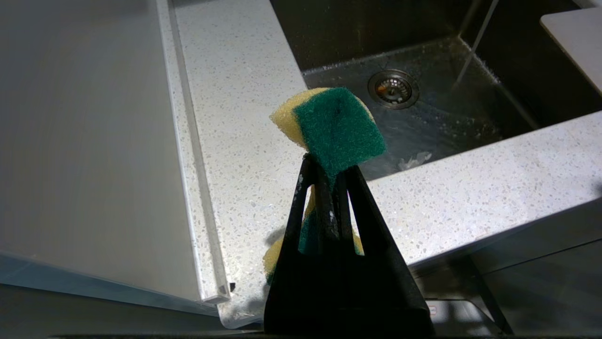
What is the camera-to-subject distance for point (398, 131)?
65.6 cm

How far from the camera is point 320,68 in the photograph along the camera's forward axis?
0.728 m

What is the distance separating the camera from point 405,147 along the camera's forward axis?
636 mm

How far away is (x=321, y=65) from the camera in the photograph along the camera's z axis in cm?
72.8

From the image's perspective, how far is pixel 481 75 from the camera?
726 millimetres

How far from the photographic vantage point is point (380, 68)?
73.6cm

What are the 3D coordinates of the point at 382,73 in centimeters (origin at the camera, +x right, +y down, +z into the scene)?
(19.2, -24.0, 73.0)

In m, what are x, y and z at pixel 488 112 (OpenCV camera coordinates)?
(0.417, -0.136, 0.675)

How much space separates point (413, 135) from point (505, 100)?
0.246m

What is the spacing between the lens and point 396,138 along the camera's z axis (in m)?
0.646

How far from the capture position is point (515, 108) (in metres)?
0.678

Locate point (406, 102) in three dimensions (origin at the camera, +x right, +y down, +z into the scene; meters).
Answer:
(0.237, -0.162, 0.692)

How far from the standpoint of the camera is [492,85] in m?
0.711
